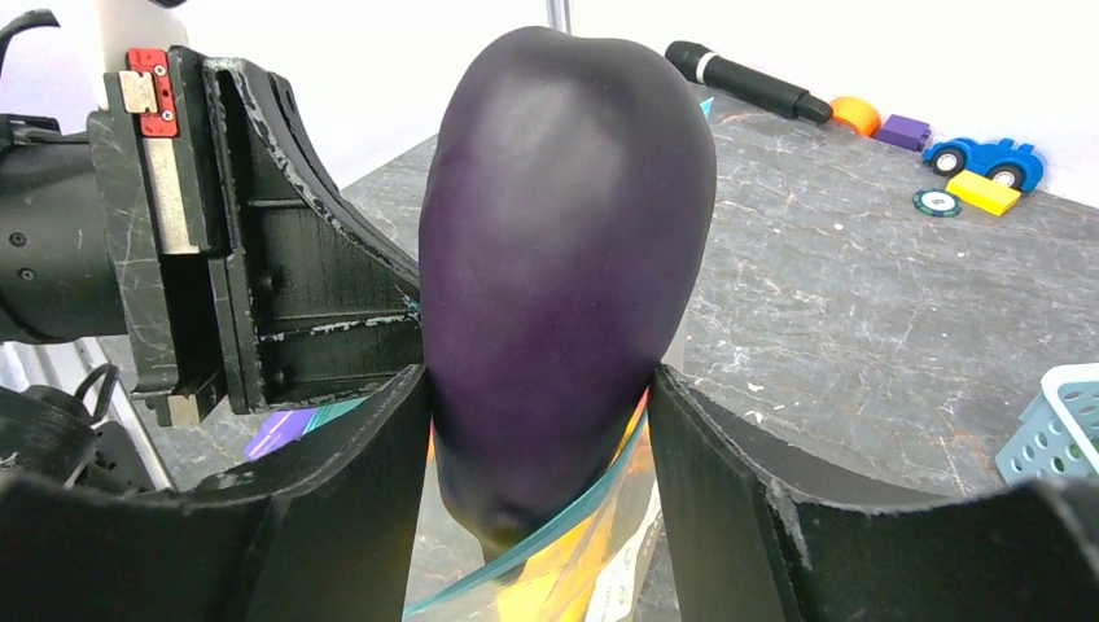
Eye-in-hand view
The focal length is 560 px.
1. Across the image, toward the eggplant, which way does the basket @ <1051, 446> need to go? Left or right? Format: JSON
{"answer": "left"}
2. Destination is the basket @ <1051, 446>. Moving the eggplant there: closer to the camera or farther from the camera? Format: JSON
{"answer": "farther"}
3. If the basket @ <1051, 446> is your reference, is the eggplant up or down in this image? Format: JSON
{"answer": "up"}
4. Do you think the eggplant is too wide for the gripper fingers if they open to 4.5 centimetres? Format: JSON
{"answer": true}
